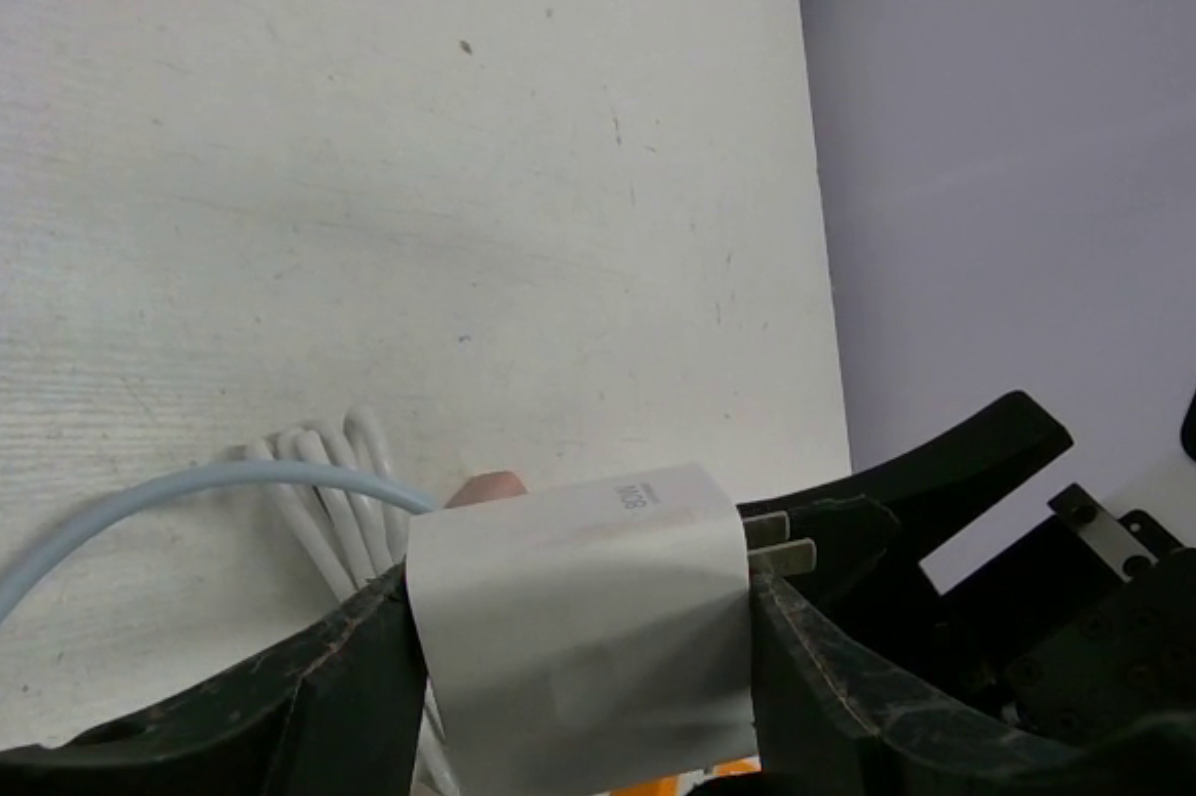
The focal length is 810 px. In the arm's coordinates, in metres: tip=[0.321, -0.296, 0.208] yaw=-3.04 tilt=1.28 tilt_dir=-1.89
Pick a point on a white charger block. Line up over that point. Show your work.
White charger block: at (581, 610)
Where the gripper would land: (593, 590)
Offset right in the picture ≈ -0.017 m
Offset up in the picture ≈ -0.004 m
Picture right, in the arm's axes = (cos(yaw), sin(yaw)) = (cos(-3.04), sin(-3.04)) = (-0.995, -0.101)
Picture up, in the arm's axes = (-sin(yaw), cos(yaw)) = (0.101, -0.995)
Move = offset right * picture right + offset up * picture up = -0.017 * (-0.995, -0.101) + (-0.004) * (0.101, -0.995) = (0.017, 0.006) m
New position = tip + move = (0.321, -0.296) + (0.017, 0.006) = (0.338, -0.290) m
Distance to move = sqrt(0.017^2 + 0.006^2) = 0.018 m
Already lined up (within 0.02 m)? 0.018 < 0.02, so yes
